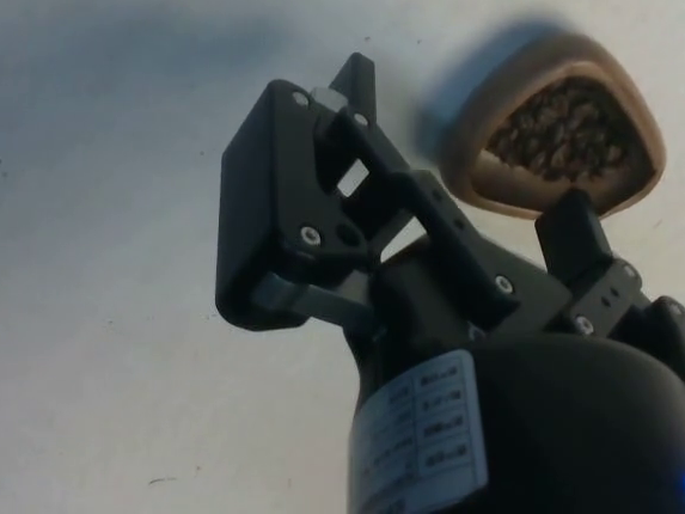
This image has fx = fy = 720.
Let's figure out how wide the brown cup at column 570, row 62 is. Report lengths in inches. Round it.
around 3 in

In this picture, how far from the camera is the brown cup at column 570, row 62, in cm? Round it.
around 26 cm

